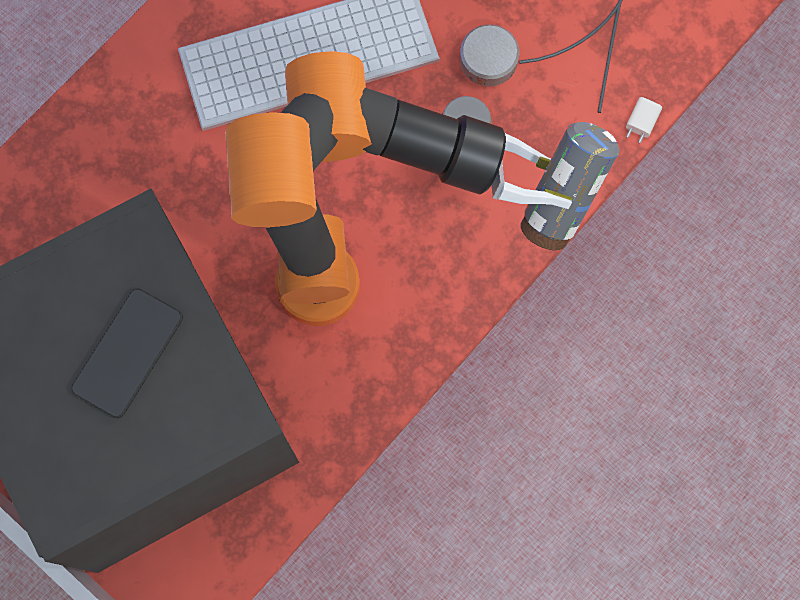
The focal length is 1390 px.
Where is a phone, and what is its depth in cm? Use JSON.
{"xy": [127, 353], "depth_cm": 161.8}
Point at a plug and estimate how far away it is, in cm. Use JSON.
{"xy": [643, 118], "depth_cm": 198.0}
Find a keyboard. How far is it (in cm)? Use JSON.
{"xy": [265, 50], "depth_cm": 201.1}
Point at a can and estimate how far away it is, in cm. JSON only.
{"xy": [489, 55], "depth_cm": 198.7}
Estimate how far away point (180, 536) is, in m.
1.860
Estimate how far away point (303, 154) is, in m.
1.434
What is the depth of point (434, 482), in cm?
267.1
